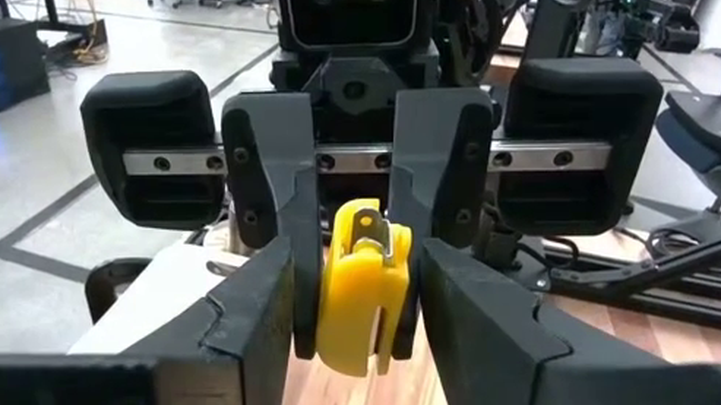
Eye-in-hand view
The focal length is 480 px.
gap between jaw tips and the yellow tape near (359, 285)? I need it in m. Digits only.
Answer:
0.016
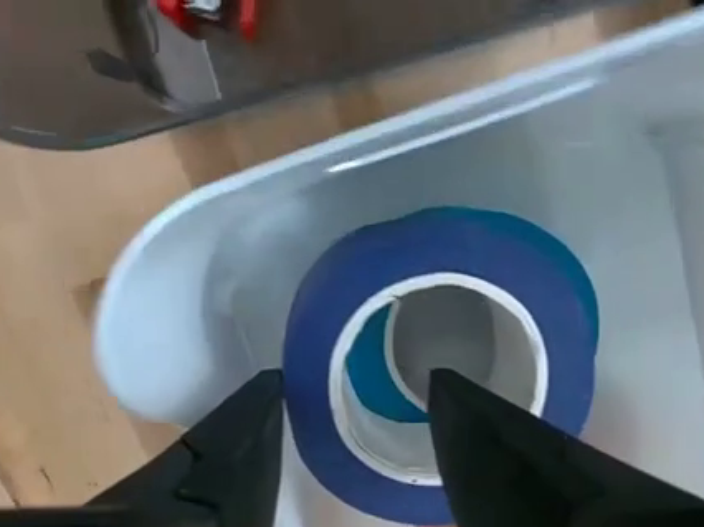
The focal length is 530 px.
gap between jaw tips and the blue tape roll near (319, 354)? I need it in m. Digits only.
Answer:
0.016
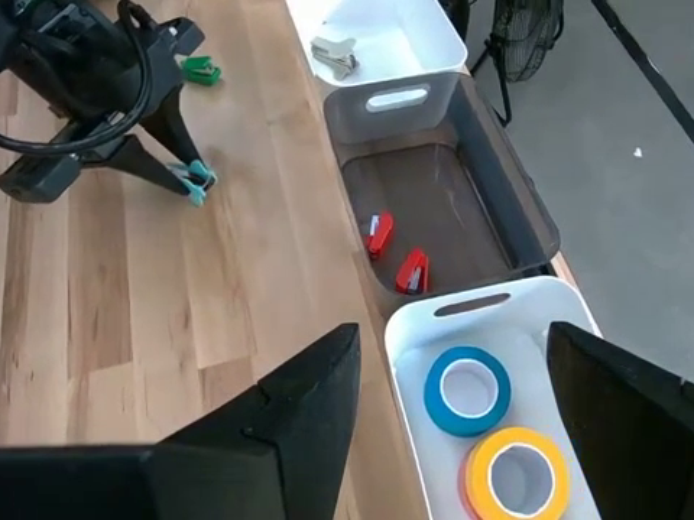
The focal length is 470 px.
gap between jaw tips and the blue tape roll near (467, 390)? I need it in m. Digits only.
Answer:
0.248
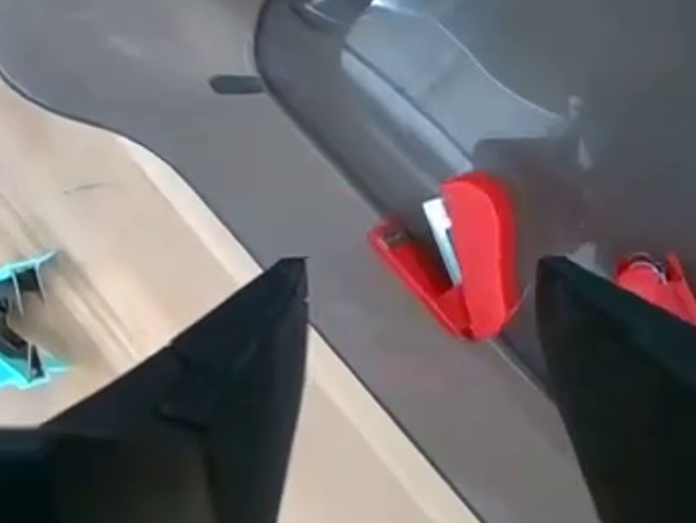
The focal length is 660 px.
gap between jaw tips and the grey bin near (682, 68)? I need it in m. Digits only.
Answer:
0.086
